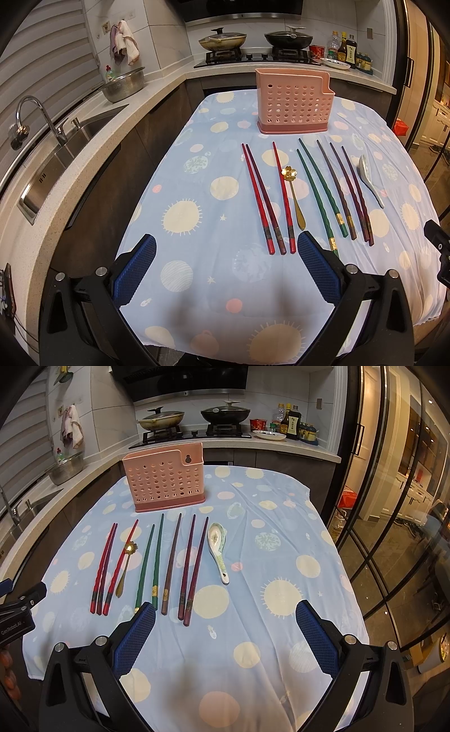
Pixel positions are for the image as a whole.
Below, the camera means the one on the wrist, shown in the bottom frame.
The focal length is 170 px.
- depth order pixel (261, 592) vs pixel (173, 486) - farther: Pixel (173, 486)
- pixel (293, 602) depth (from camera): 242 millimeters
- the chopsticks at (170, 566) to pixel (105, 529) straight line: 234 millimeters
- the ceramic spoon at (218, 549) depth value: 310 millimeters
